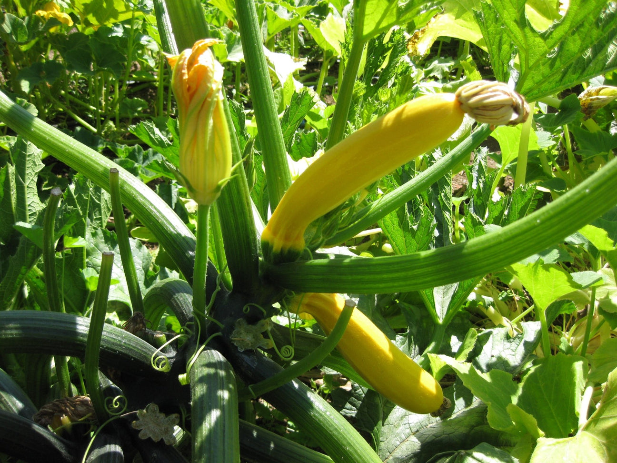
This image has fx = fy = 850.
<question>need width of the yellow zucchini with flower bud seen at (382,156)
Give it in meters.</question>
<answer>Close to 0.037m.</answer>
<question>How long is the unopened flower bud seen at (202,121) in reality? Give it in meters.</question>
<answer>close to 0.100m</answer>
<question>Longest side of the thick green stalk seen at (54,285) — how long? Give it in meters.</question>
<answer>About 0.163m, I think.</answer>
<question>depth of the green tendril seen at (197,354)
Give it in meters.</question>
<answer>About 0.630m from the camera.</answer>
